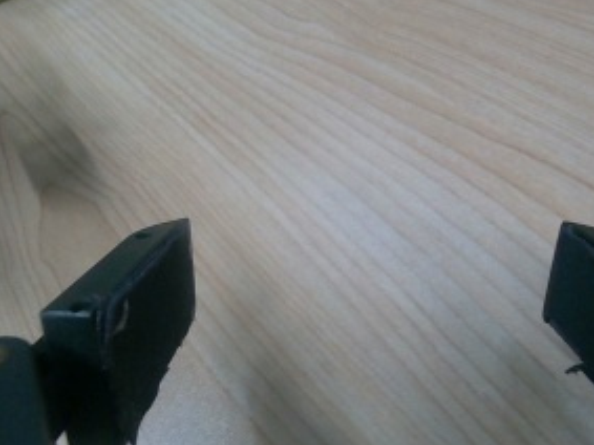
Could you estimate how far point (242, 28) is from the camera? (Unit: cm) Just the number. 21.5
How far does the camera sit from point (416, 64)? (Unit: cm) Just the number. 18.0
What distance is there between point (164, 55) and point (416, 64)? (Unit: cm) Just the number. 11.2
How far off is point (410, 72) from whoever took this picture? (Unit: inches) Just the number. 7.0
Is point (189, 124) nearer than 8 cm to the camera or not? nope
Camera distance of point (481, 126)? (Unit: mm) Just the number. 154
